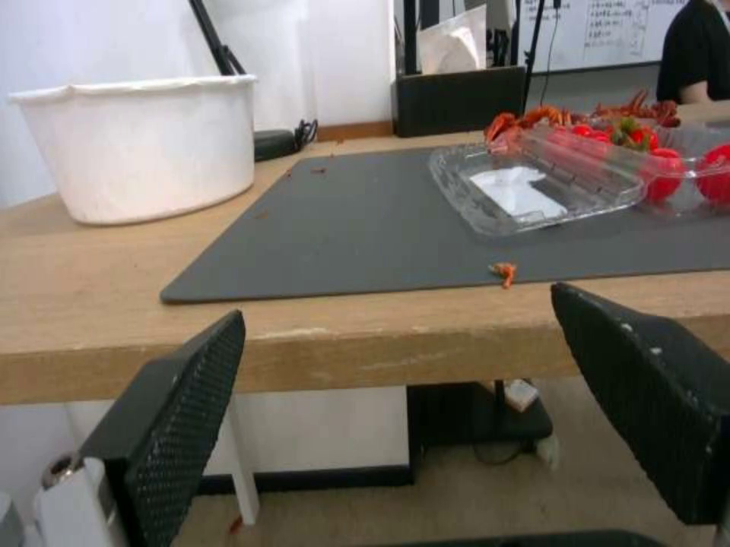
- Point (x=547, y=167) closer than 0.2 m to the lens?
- No
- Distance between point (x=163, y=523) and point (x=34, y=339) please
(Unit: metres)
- 0.169 m
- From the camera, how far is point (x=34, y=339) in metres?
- 0.186 m
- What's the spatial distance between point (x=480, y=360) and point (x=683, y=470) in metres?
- 0.094 m
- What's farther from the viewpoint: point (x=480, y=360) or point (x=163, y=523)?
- Point (x=480, y=360)
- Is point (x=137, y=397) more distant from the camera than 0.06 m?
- Yes
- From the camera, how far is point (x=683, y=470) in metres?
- 0.071 m
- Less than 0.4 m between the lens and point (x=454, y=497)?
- No
